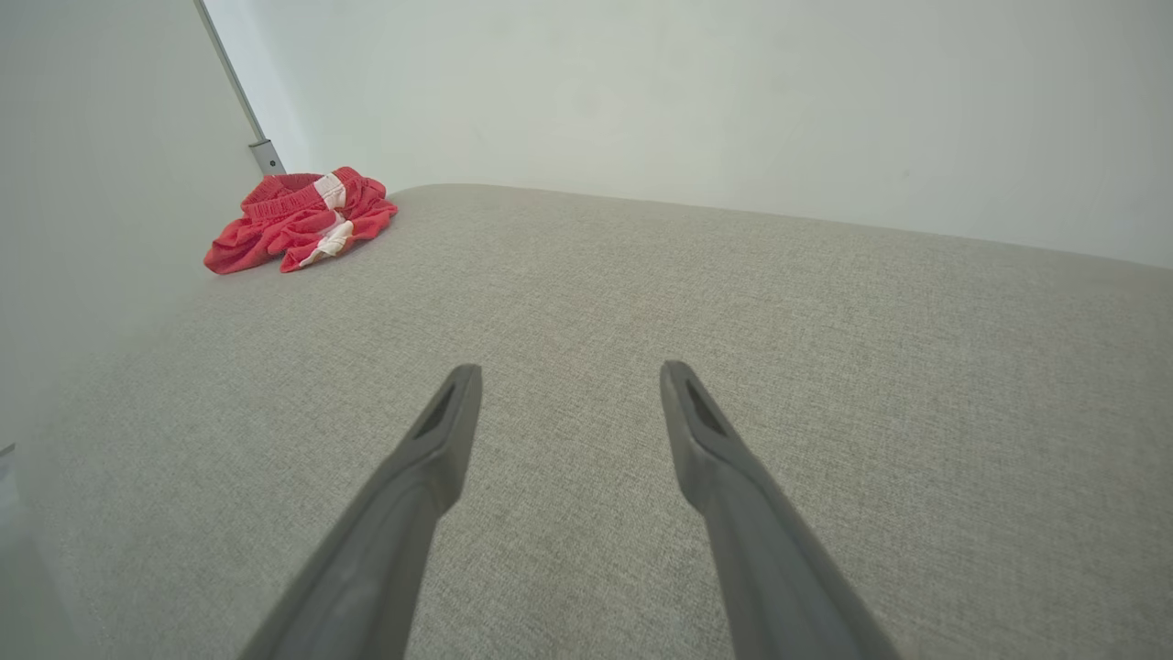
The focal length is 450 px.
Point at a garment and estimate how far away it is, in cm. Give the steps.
Position in the image: (298, 220)
Edges: (224, 229), (397, 210)
Span in the image = sqrt((397 - 224)^2 + (229 - 210)^2) = 174 px
Real span: about 16.9 cm
Distance = focal length * real span / span in the image = 450 * 16.9 / 174 = 43.7 cm
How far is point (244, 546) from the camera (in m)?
0.19
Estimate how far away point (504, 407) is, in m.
0.22
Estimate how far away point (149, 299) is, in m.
0.82
